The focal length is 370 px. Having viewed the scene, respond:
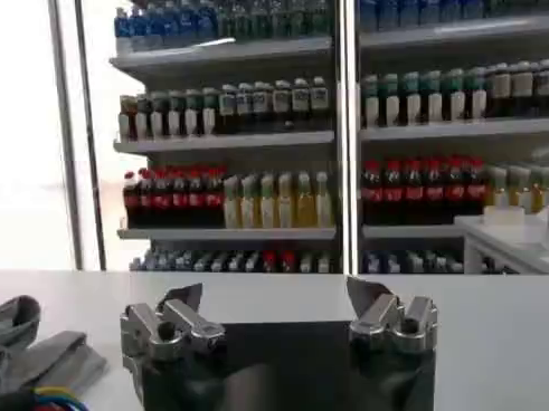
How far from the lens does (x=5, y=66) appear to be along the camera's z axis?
216.7cm

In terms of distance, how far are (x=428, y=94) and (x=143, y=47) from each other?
1.13 meters

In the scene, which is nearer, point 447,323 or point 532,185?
point 447,323

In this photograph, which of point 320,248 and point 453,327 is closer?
point 453,327

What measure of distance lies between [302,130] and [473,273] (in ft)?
2.52

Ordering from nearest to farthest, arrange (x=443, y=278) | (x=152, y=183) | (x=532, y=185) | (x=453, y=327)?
1. (x=453, y=327)
2. (x=443, y=278)
3. (x=532, y=185)
4. (x=152, y=183)

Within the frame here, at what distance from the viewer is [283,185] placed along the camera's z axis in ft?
4.63

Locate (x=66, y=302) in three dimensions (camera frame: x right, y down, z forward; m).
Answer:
(-0.328, 0.152, 0.570)

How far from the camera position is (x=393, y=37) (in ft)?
4.31

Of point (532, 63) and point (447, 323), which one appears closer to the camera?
point (447, 323)

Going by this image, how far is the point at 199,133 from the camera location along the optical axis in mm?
1488

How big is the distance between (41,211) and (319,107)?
188.2 cm

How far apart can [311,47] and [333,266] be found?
82.6cm

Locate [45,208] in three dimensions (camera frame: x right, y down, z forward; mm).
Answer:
(-1427, 18, 2260)

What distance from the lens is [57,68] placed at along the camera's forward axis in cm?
210.4

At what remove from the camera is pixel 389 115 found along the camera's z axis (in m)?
1.35

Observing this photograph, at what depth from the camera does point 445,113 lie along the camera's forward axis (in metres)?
1.34

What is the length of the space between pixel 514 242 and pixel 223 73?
1247mm

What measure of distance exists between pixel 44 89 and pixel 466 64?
2.24 m

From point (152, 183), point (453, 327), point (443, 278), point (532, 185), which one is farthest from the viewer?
point (152, 183)

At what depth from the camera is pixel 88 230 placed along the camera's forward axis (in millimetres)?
2230

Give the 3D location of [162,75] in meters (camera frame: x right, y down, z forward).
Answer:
(-0.494, -0.573, 1.630)

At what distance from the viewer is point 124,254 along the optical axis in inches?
87.52
